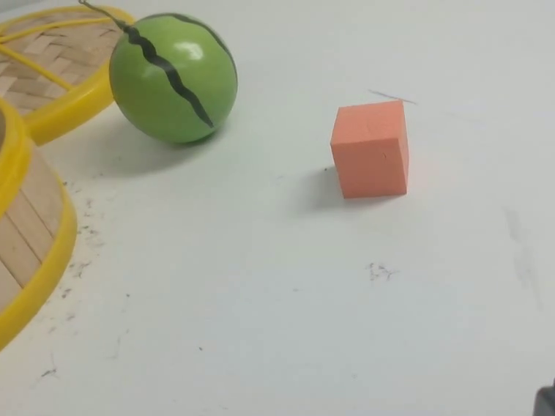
Is the green watermelon ball positioned on the right or on the left of the orange cube at pixel (368,134), as seen in the image? left
Does the orange cube at pixel (368,134) measure under 0.08m across? Answer yes or no. Yes
To land on the green watermelon ball, should the orange cube at pixel (368,134) move up or down on screen? up
